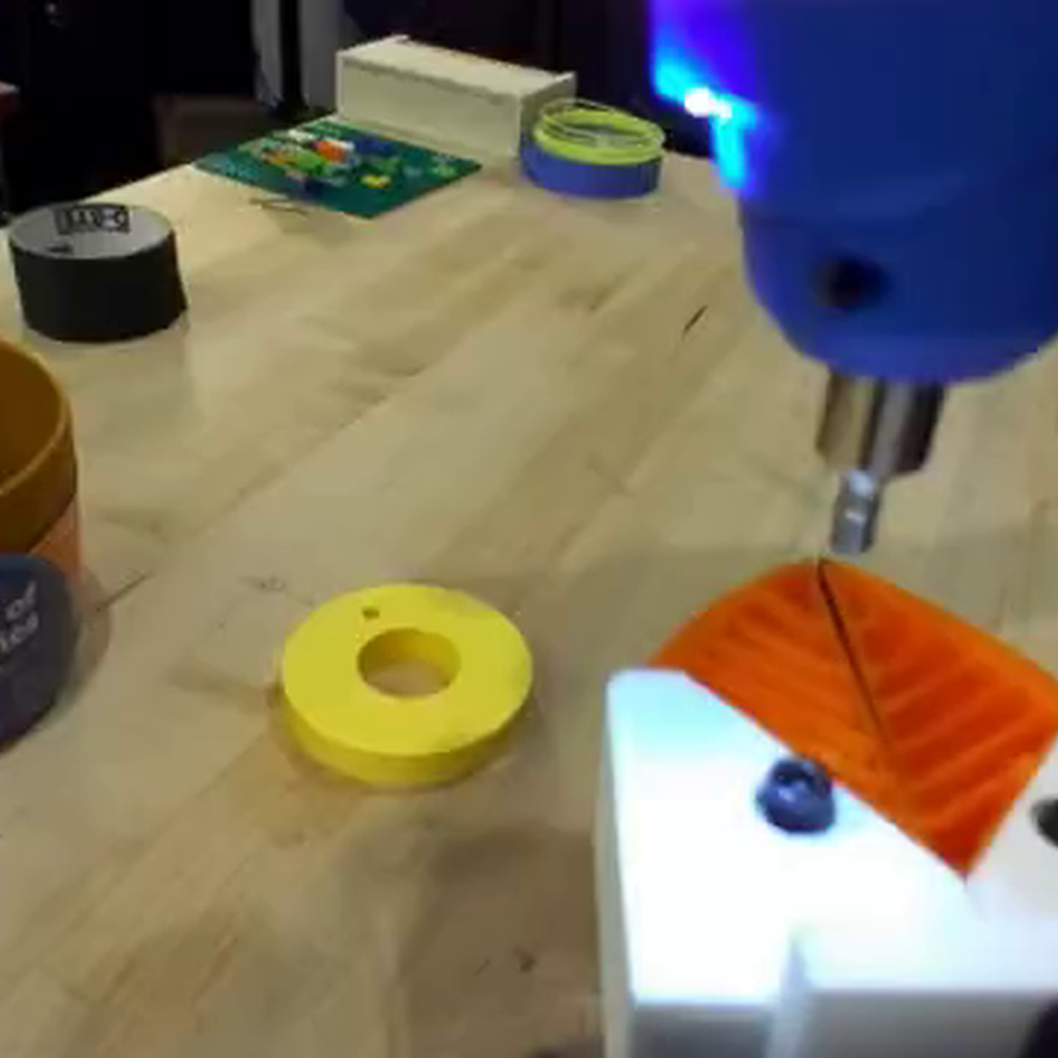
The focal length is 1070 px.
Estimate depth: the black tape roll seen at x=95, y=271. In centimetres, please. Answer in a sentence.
From where the picture was taken, the black tape roll seen at x=95, y=271 is about 57.0 cm away.

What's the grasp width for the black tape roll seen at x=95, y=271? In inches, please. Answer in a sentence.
The real-world width of the black tape roll seen at x=95, y=271 is close to 3.3 in.

